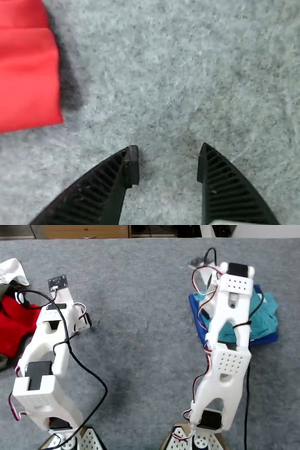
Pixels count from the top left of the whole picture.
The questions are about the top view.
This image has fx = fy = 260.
the red shirt @ (11, 62) camera range (centimeters) ... 10.2
the spot at (7, 69) observed depth (centimeters) ... 10.2
the red shirt @ (11, 62) distance from the spot at (88, 106) (centimeters) ... 3.6
the spot at (9, 78) to the spot at (7, 69) straight line (centimeters) ... 0.4
depth to the spot at (10, 214) (centimeters) ... 12.8
the spot at (252, 104) range from camera (centimeters) ... 12.4
real distance the spot at (168, 74) to the spot at (10, 214) (centimeters) ... 10.1
viewer distance to the spot at (168, 74) (centimeters) ... 12.0
